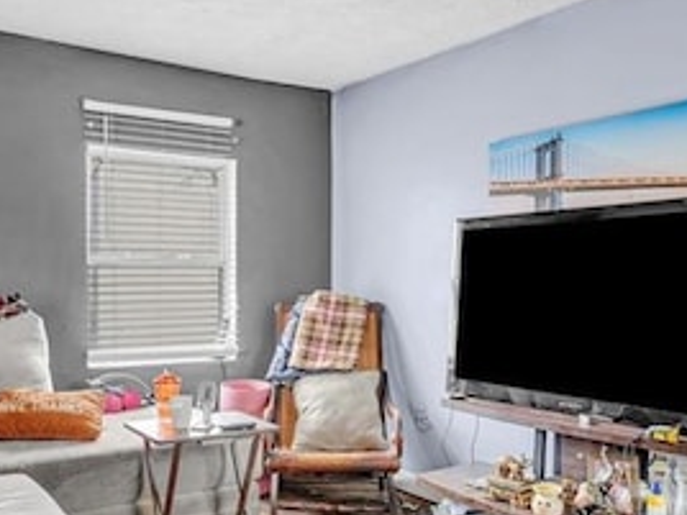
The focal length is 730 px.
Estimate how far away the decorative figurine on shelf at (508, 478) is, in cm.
301.6
